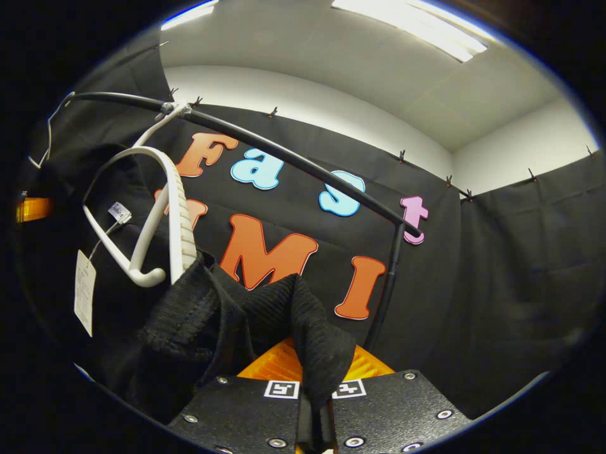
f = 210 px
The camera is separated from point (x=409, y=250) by 89 centimeters.
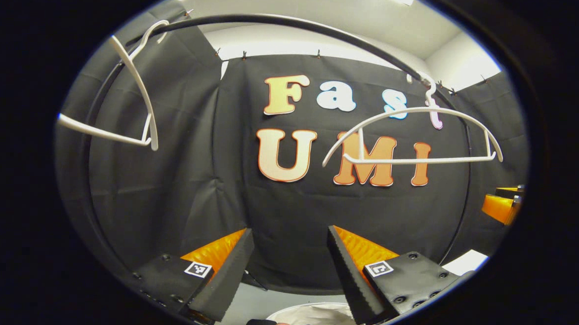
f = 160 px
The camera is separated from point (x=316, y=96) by 81 centimeters.
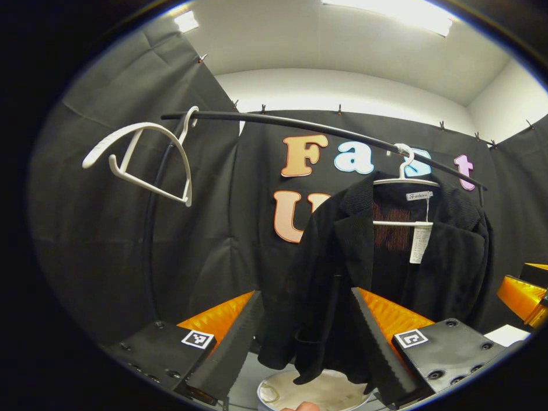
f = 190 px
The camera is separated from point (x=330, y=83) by 141 centimeters.
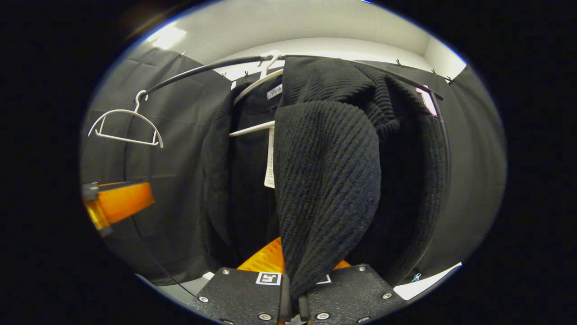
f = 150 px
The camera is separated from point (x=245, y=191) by 23 centimeters.
